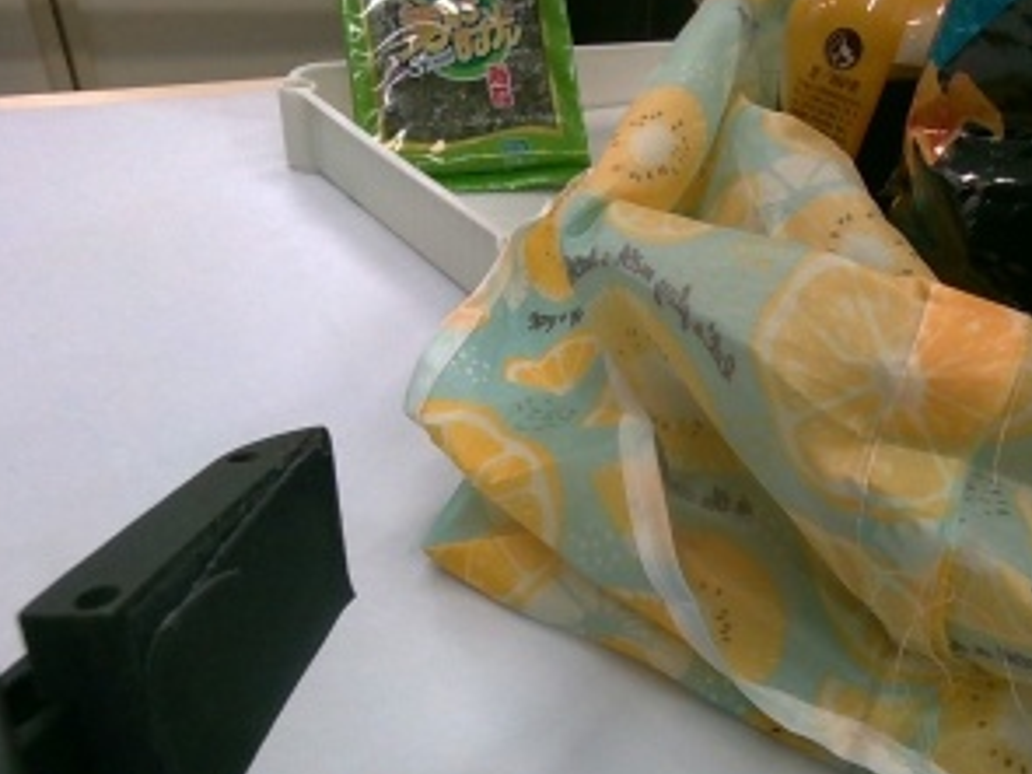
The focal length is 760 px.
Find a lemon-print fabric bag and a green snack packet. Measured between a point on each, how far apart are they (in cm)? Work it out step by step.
Lemon-print fabric bag: pixel (781, 422), depth ≈ 13.6 cm
Green snack packet: pixel (460, 75), depth ≈ 36.4 cm
Difference across the image ≈ 19.3 cm
Depth difference = 36.4 - 13.6 = 22.8 cm
Distance = √(difference across the image² + depth difference²) = √(19.3² + 22.8²) = 29.9 cm
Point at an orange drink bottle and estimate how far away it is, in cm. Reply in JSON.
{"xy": [855, 54], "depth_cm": 21.0}
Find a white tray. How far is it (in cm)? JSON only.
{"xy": [379, 180], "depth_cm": 30.5}
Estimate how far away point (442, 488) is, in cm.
21.5
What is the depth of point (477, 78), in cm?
36.5
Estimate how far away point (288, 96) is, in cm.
32.8
